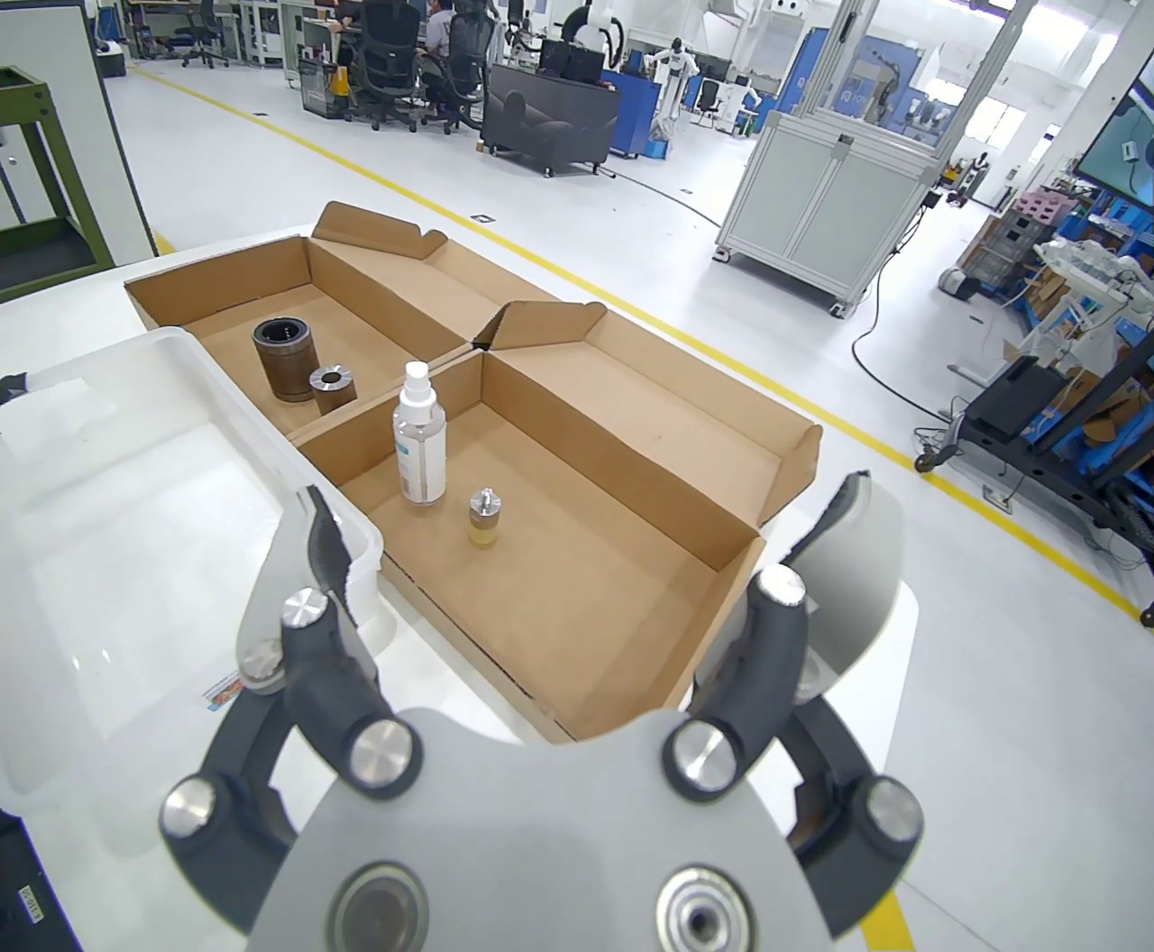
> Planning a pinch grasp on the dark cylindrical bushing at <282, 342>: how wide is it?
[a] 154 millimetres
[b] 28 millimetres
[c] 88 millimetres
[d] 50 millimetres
d
